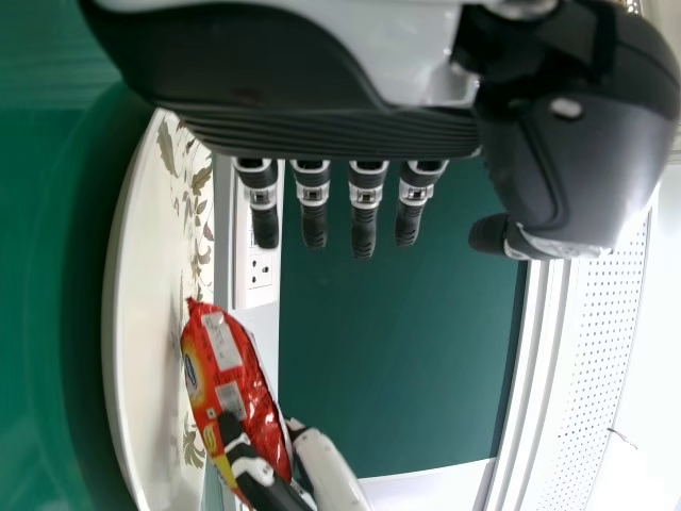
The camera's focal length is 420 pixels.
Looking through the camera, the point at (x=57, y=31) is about 3.1 in away.
